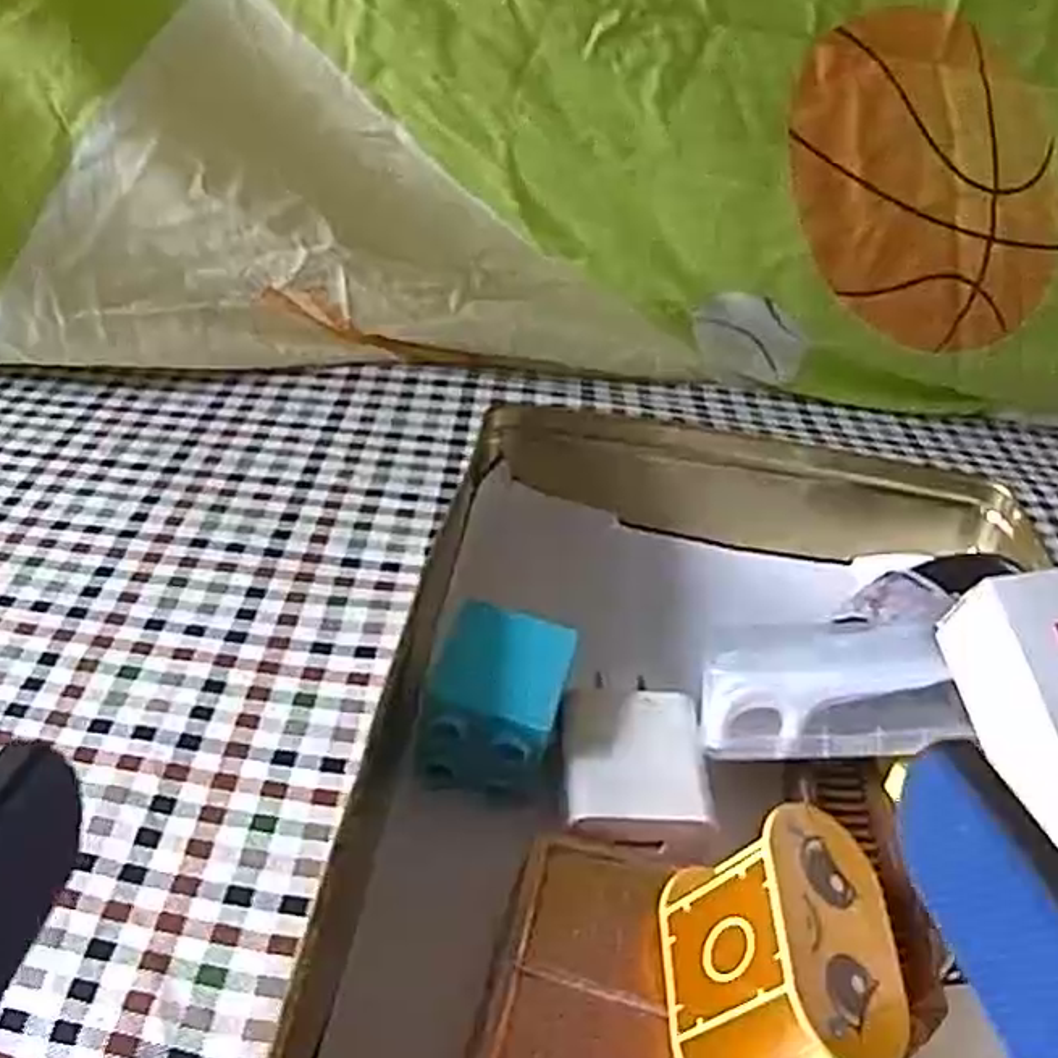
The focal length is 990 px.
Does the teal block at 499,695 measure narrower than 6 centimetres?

yes

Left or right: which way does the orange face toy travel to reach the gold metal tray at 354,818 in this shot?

left

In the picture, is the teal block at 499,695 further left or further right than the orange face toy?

left

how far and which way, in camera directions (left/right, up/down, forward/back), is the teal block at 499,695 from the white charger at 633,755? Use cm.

left by 3.3; up by 1.6; forward by 0.0

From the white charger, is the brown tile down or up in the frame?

down

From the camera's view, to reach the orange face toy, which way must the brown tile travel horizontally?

right

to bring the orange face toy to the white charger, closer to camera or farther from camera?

farther

